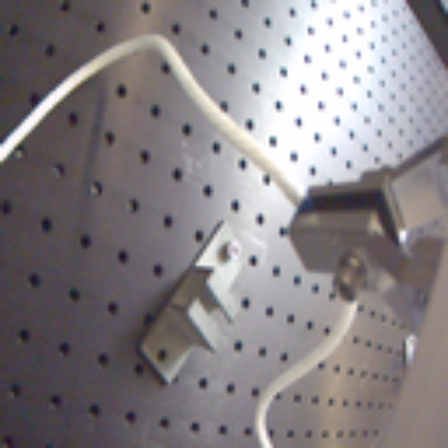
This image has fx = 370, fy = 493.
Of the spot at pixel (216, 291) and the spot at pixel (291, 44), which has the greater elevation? the spot at pixel (216, 291)
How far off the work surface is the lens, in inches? approximately 8.5 inches
